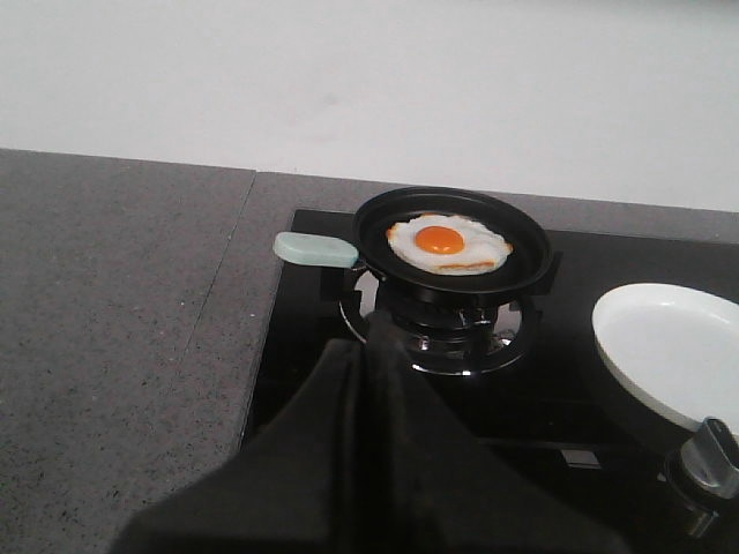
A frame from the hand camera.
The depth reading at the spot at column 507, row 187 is 0.751 m.
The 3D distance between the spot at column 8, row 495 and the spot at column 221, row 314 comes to 0.197 m.
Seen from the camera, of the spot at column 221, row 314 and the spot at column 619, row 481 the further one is the spot at column 221, row 314.
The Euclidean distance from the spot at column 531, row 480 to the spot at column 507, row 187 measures 0.450 m.
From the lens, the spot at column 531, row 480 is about 0.374 m away.
